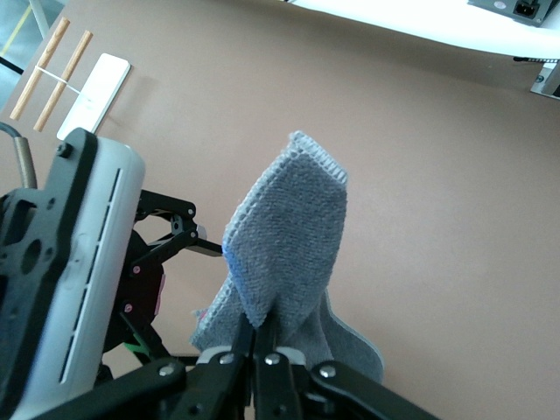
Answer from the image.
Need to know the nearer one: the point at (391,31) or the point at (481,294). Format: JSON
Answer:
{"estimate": "point at (481,294)"}
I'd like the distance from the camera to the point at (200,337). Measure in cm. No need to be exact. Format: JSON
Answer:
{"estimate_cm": 17}
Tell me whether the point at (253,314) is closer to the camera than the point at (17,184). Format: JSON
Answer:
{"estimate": true}
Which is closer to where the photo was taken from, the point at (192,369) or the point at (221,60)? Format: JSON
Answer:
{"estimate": "point at (192,369)"}
